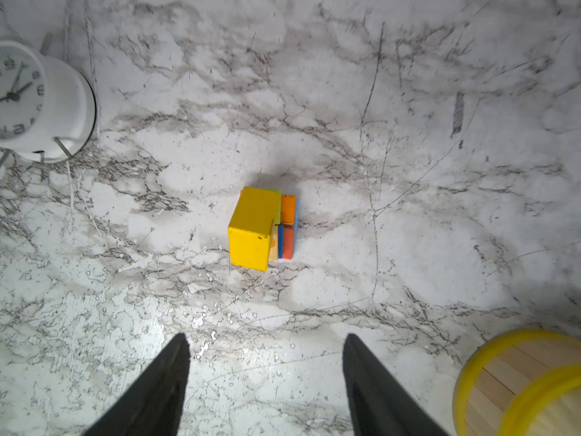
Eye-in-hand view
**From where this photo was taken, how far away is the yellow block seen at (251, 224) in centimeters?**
Somewhere near 16.5 cm.

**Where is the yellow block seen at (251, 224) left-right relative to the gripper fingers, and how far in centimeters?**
0.9 cm left.

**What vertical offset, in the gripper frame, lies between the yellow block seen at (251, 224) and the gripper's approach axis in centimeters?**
Around 0.5 cm up, I think.

